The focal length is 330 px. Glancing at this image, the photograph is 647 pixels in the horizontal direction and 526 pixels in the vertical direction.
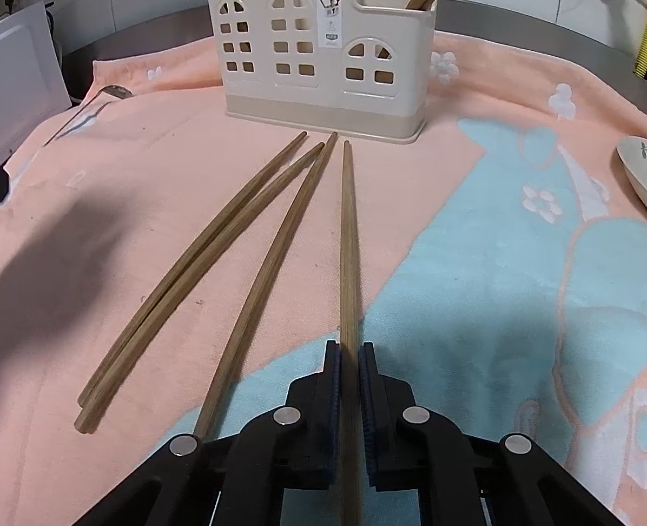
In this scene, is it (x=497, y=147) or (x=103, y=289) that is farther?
(x=497, y=147)

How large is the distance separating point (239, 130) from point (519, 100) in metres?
0.30

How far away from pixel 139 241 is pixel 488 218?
0.22 meters

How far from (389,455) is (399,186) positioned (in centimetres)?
17.2

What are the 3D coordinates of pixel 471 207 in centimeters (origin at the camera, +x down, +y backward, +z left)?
(-3.5, -19.1, -9.2)

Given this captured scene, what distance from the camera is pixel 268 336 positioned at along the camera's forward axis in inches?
5.55

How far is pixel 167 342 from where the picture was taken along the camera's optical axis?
140 mm

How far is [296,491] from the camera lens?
0.10m

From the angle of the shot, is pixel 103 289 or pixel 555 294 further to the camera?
pixel 103 289

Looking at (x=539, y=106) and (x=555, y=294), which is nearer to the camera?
(x=555, y=294)

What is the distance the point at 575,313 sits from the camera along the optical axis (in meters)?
0.13

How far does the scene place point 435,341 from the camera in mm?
133

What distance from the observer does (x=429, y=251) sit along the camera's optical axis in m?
0.17

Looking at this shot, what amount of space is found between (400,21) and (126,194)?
0.771 feet

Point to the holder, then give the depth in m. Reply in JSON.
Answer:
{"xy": [324, 63], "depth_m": 0.219}

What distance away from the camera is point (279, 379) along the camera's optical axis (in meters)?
0.13

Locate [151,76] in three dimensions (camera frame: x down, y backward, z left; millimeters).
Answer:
(-294, -414, 276)

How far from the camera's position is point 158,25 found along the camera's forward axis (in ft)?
1.17
